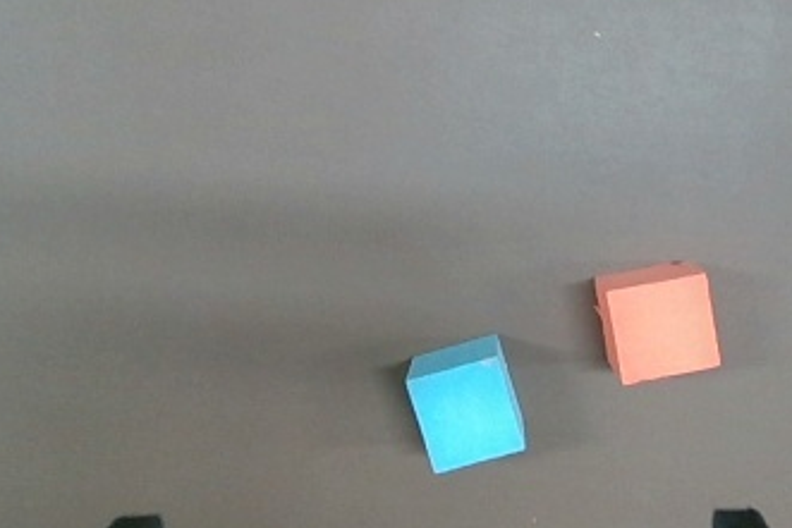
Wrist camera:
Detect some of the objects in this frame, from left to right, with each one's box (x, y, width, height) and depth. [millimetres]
- blue cube: [407, 334, 119, 139]; 562 mm
- orange cube: [596, 263, 124, 122]; 557 mm

